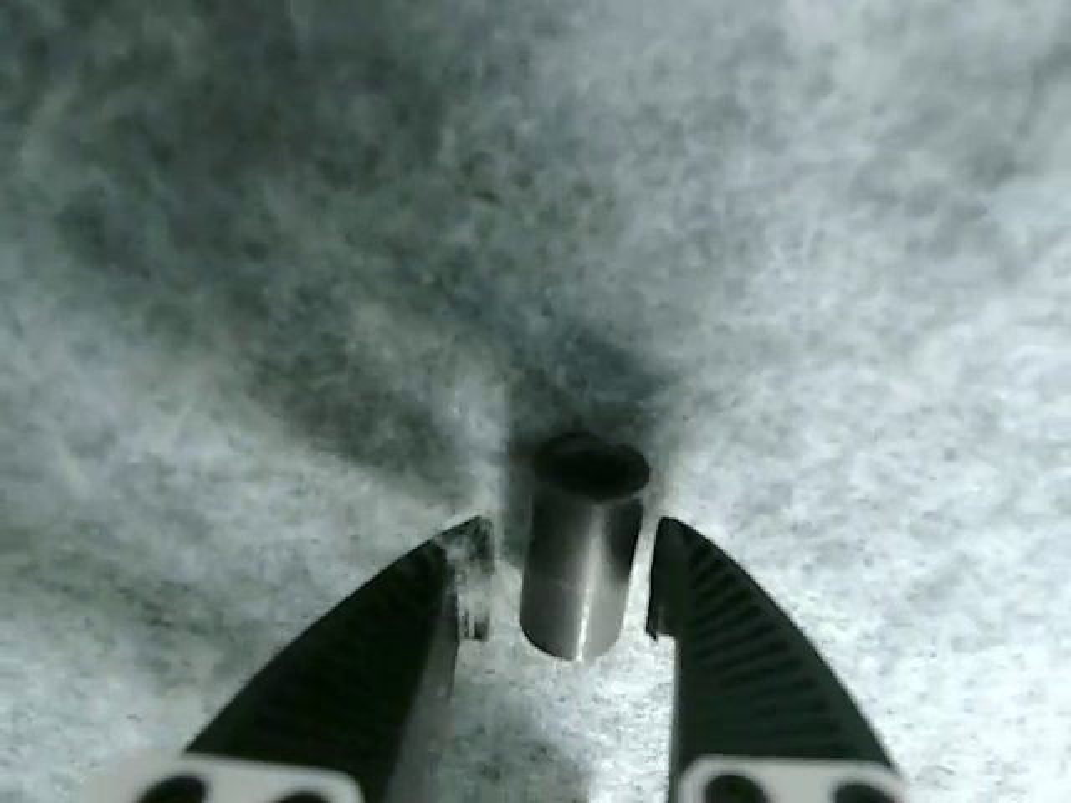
- will need to grip the sleeve seen at [581, 554], how wide is it
- 1.5 cm
- Length of the sleeve seen at [581, 554]?
A) 0.6 cm
B) 2.0 cm
C) 3.5 cm
D) 1.1 cm
- C) 3.5 cm
